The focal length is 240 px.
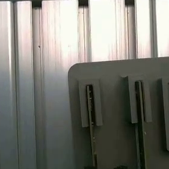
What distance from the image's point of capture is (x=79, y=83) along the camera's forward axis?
6.93 inches

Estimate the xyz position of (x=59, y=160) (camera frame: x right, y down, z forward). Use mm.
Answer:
(-21, 64, 198)

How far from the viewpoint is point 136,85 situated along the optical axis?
0.173 m

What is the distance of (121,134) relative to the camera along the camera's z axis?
192 millimetres

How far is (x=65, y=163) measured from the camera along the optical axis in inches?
7.80

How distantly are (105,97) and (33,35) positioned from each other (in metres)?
0.083

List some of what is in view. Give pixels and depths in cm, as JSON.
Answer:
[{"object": "grey holder tray", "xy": [116, 80], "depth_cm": 19.6}]

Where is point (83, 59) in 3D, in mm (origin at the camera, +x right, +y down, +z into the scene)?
(-1, -21, 206)

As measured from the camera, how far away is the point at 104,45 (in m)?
0.205

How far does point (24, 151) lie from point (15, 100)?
0.044 metres

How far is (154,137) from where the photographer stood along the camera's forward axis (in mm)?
191

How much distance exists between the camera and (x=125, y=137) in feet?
0.630

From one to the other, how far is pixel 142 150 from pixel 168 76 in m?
0.065

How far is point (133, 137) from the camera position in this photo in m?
0.192

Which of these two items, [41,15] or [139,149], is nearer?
[139,149]

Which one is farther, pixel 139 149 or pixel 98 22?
pixel 98 22

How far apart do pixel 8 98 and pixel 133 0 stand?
0.139m

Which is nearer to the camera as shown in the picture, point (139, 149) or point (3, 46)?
point (139, 149)
